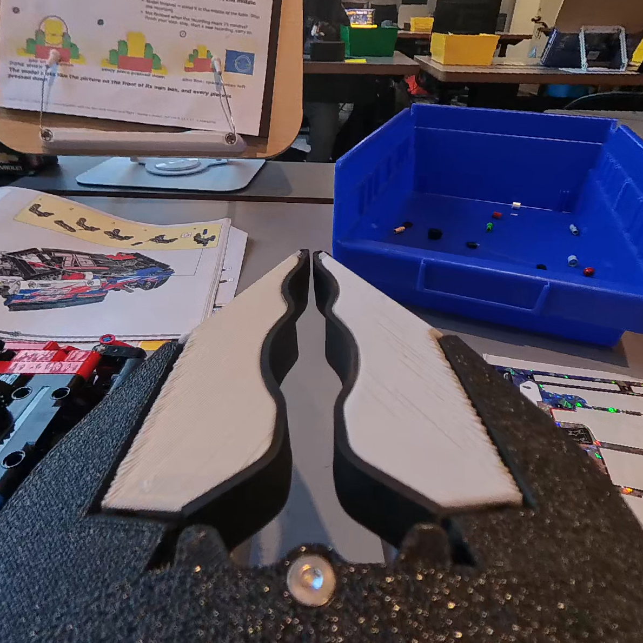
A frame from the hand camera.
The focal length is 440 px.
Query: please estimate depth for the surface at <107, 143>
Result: approximately 44.4cm
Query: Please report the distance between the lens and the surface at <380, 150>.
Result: approximately 37.8cm
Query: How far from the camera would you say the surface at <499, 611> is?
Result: approximately 5.1cm
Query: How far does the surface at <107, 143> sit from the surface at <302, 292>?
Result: approximately 42.8cm
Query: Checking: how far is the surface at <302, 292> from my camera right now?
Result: approximately 12.1cm
